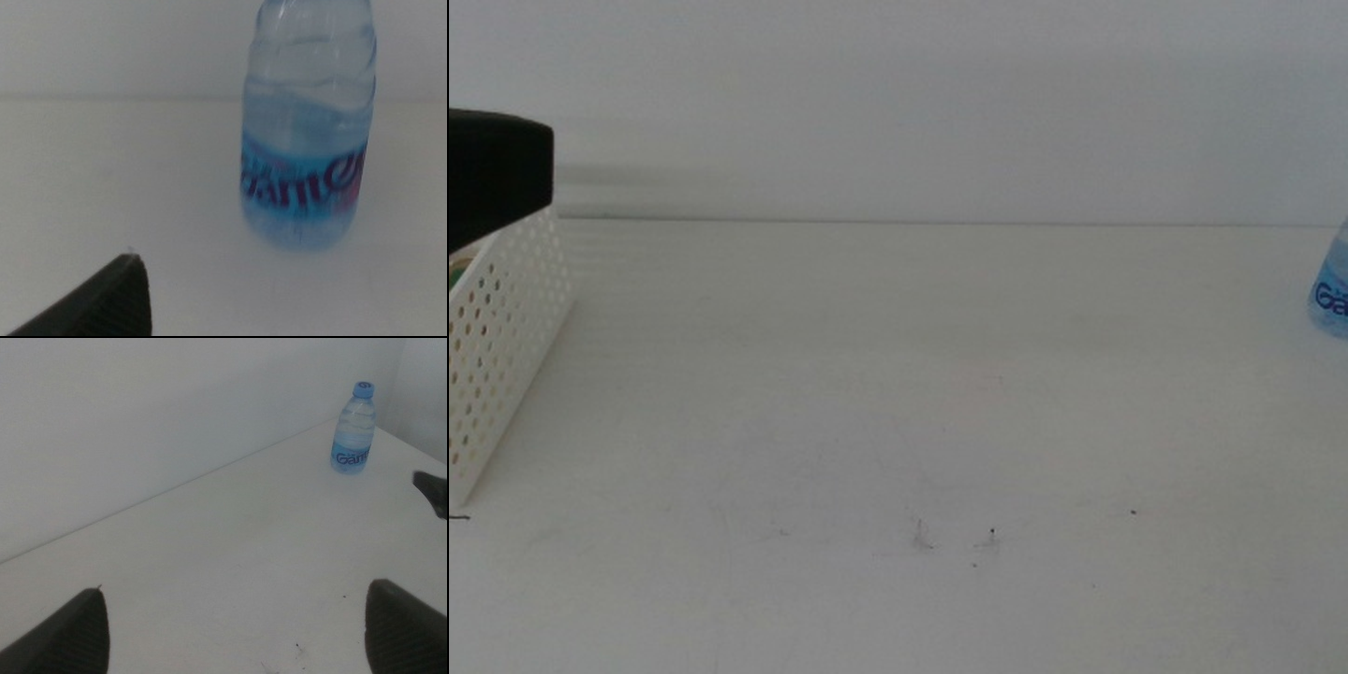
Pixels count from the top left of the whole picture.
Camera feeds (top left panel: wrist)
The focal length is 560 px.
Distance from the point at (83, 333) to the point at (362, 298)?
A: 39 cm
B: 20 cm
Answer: B
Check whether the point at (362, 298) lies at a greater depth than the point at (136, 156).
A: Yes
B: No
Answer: B
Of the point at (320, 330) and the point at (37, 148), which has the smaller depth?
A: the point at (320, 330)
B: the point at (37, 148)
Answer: A
